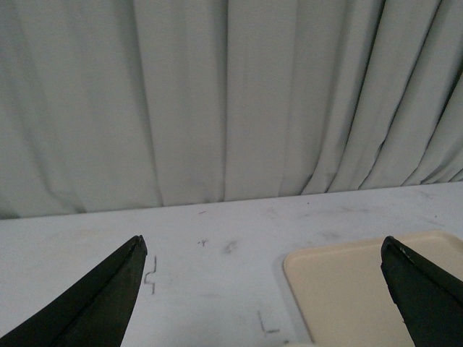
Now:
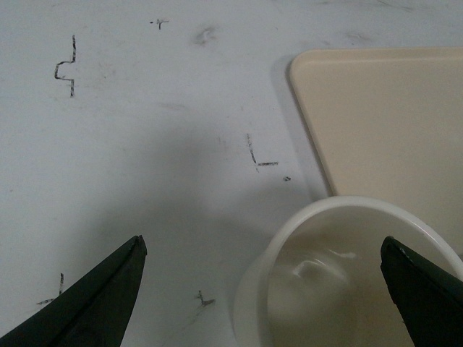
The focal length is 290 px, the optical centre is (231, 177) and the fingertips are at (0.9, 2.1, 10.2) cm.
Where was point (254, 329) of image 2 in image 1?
out of view
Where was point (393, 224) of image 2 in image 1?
out of view
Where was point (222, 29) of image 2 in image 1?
[241, 241]
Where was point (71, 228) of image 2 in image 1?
out of view
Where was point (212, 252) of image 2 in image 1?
out of view
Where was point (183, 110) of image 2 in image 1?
[217, 297]
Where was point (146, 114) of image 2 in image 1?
[195, 302]
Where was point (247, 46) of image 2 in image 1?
[257, 251]
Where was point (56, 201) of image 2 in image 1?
out of view
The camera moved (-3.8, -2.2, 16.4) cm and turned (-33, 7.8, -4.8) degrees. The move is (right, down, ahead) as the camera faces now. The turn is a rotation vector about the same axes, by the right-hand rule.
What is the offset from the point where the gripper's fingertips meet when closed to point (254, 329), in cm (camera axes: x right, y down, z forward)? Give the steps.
Match in image 1: out of view, so can't triangulate
Depth by eye ≈ 10.4 cm
Right of the camera = (x − centre x) × depth / focal length = (254 − 231) × 10.4 / 290 = 0.8 cm
Down from the camera = (y − centre y) × depth / focal length = (329 − 177) × 10.4 / 290 = 5.5 cm
From the fingertips = (right, down, depth) − fingertips = (0.8, 5.5, 10.4) − (0.9, 2.1, 10.2) = (-0.1, 3.4, 0.2) cm
Between the fingers? no
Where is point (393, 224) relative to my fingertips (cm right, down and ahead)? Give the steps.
Match in image 1: out of view, so can't triangulate
Depth by eye ≈ 13.3 cm
Right of the camera = (x − centre x) × depth / focal length = (393 − 231) × 13.3 / 290 = 7.4 cm
Down from the camera = (y − centre y) × depth / focal length = (224 − 177) × 13.3 / 290 = 2.2 cm
From the fingertips = (right, down, depth) − fingertips = (7.4, 2.2, 13.3) − (0.9, 2.1, 10.2) = (6.5, 0.1, 3.1) cm
Between the fingers? no
